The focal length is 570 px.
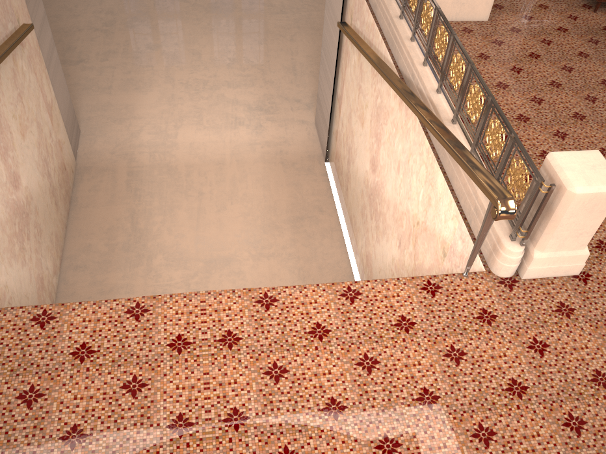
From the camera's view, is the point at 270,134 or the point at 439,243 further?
the point at 270,134

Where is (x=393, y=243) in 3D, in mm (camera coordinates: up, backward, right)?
(-186, -6237, 980)

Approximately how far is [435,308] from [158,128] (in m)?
7.28

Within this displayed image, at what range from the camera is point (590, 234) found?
379 cm

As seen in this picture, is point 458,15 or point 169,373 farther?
point 458,15

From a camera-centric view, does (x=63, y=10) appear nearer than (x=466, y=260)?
No

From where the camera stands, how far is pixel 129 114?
10107 mm

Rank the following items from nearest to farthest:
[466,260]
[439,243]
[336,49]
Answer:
[466,260], [439,243], [336,49]

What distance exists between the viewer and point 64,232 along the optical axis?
8.01 m

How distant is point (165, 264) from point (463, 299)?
4928 mm

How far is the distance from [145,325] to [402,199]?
3.16m

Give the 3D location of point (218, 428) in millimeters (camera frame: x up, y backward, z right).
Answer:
(-1121, -3104, -474)

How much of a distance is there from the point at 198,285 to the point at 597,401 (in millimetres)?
5287

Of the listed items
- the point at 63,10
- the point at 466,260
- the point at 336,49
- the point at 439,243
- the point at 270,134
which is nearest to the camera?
the point at 466,260

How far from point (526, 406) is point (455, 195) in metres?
1.86

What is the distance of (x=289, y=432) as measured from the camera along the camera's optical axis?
3.11 metres

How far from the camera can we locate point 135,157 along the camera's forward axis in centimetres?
932

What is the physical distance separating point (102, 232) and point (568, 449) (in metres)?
6.74

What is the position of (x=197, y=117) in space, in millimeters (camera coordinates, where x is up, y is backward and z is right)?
(1865, -10157, -1808)

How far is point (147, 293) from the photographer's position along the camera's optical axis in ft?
24.4

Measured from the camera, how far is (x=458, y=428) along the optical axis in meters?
3.18

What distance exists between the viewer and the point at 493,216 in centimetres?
342

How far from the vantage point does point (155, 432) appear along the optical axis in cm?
307
